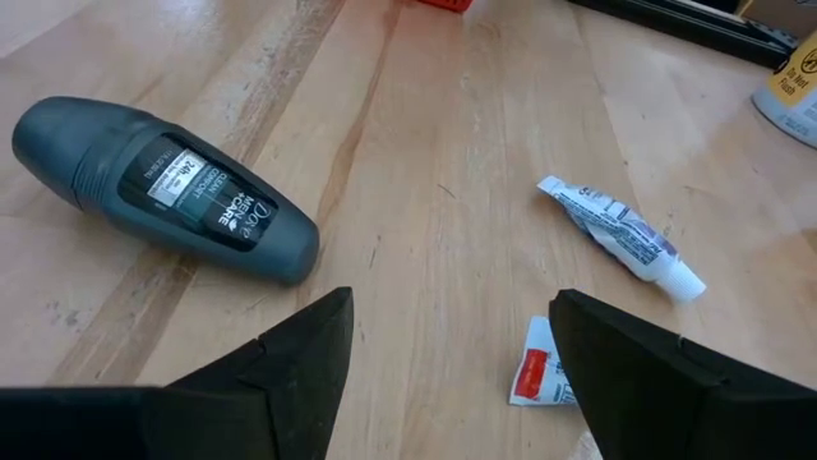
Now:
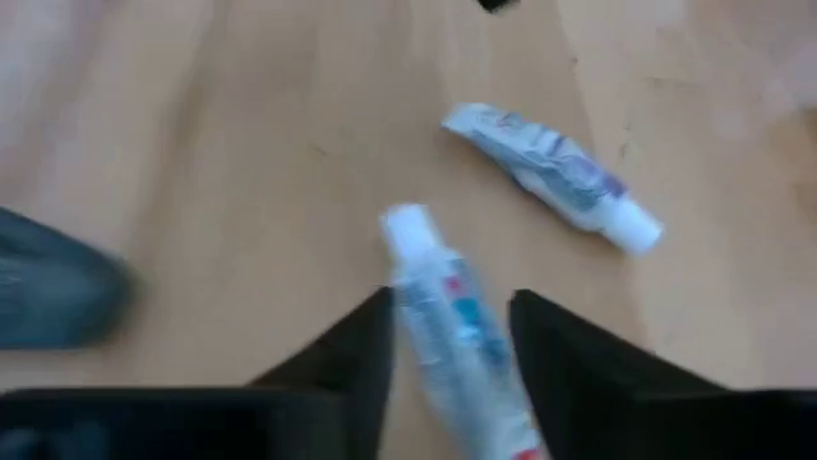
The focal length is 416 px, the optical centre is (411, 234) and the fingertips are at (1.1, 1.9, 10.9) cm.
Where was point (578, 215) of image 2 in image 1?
[640, 266]
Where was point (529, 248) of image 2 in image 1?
[600, 286]
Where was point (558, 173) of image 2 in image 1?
[626, 231]
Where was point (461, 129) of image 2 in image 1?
[550, 191]
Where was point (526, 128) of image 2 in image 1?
[600, 198]
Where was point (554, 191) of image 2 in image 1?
[622, 245]
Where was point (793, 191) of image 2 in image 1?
[801, 286]
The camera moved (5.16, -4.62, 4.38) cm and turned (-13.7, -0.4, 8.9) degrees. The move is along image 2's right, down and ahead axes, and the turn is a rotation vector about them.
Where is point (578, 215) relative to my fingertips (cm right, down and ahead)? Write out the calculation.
Same point in image 1: (640, 266)
Lens distortion: small
With the camera's turn undone = (640, 266) rotated by (13.7, 0.4, -8.9) degrees = (643, 129)
Shift in y = 129 - 215 = -86 px
Pixels from centre = 129 - 234 = -105 px
Depth = (focal length * move down - pixels from centre * move ahead) / shift = (416 * (-4.62) - (-105) * 4.38) / (-86) = (-1921.92 - (-459.9)) / (-86) = -1462.02 / (-86) = 17.0 cm
Right of the camera = (x - centre x) * depth / focal length = (578 - 411) * 17.0 / 416 = 6.8 cm
Down from the camera = (y - centre y) * depth / focal length = (215 - 234) * 17.0 / 416 = -0.8 cm
From the fingertips = (right, down, depth) - fingertips = (6.8, -0.8, 17.0) - (1.1, 1.9, 10.9) = (5.7, -2.7, 6.1) cm
Is that point where the fingertips would close? no
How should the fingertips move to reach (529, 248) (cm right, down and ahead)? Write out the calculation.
Same point in image 1: (600, 286)
Lens distortion: small
With the camera's turn undone = (600, 286) rotated by (13.7, 0.4, -8.9) degrees = (603, 156)
Shift in y = 156 - 248 = -92 px
Pixels from centre = 156 - 234 = -78 px
Depth = (focal length * move down - pixels from centre * move ahead) / shift = (416 * (-4.62) - (-78) * 4.38) / (-92) = (-1921.92 - (-341.64)) / (-92) = -1580.28 / (-92) = 17.2 cm
Right of the camera = (x - centre x) * depth / focal length = (529 - 411) * 17.2 / 416 = 4.9 cm
Down from the camera = (y - centre y) * depth / focal length = (248 - 234) * 17.2 / 416 = 0.6 cm
From the fingertips = (right, down, depth) - fingertips = (4.9, 0.6, 17.2) - (1.1, 1.9, 10.9) = (3.8, -1.3, 6.3) cm
Is that point where the fingertips would close? no
